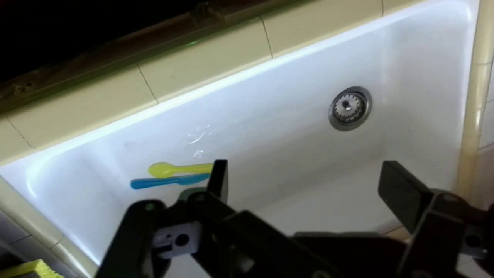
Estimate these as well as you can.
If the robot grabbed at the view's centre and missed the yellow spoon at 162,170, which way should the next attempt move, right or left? Left.
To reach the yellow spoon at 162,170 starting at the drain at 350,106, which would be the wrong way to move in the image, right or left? Right.
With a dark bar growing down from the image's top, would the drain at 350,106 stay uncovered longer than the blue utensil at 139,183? No.
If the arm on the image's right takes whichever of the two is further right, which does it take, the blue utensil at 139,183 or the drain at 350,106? The drain.
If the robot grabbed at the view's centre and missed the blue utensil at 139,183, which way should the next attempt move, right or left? Left.
